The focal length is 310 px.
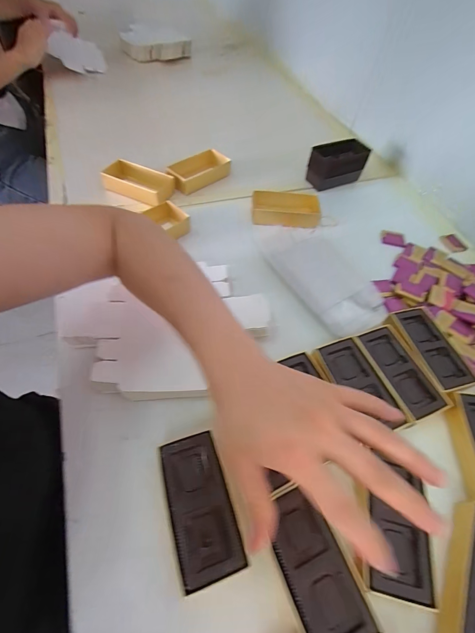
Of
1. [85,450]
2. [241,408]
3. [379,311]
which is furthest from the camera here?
[379,311]

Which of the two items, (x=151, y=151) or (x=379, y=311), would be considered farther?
(x=151, y=151)

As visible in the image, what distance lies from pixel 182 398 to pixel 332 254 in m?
0.31

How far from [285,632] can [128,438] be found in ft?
0.68

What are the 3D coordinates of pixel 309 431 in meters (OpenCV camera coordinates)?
(0.046, 0.073, 0.196)

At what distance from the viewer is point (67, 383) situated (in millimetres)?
380

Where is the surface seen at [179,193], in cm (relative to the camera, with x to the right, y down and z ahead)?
(-10.6, -22.4, 55.9)

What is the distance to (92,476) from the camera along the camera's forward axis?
29.9cm

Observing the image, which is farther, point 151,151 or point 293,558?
point 151,151

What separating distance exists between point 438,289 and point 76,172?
1.13 metres

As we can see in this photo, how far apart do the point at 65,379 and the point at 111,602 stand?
0.23 metres

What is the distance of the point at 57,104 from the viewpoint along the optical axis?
0.87 metres

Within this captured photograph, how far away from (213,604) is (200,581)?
0.03 meters

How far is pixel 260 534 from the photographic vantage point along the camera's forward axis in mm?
197

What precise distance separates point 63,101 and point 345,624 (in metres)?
1.20

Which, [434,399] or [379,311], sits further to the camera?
[379,311]

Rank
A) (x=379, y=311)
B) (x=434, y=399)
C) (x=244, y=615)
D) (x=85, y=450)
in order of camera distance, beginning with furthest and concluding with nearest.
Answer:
(x=379, y=311), (x=434, y=399), (x=85, y=450), (x=244, y=615)

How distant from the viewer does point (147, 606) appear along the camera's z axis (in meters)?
0.25

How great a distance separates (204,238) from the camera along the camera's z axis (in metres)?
0.51

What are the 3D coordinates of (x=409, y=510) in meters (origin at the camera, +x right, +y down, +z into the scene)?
(0.105, 0.119, 0.188)

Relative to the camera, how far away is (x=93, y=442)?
31.7 cm

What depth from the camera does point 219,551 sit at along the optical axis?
252 mm

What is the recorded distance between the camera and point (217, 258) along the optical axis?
0.49m
